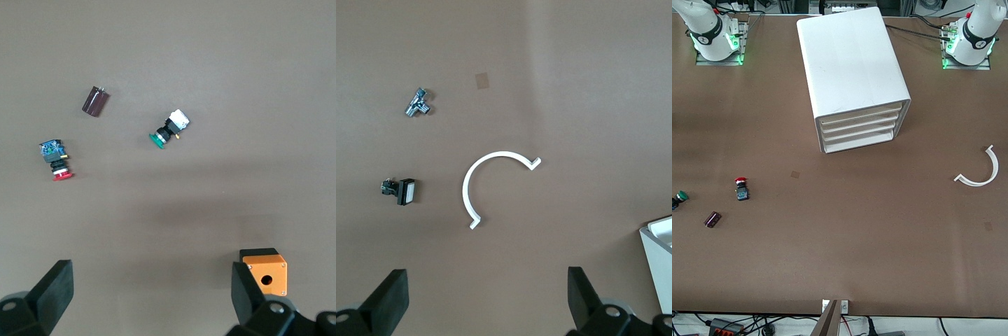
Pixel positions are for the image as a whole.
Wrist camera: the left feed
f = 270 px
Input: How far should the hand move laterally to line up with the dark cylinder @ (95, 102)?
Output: left 132 mm
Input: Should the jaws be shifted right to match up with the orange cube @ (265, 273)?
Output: yes
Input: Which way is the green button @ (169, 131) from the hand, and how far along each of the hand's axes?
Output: right 8 mm / up 90 mm / forward 368 mm
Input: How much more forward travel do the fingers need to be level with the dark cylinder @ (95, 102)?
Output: around 369 mm
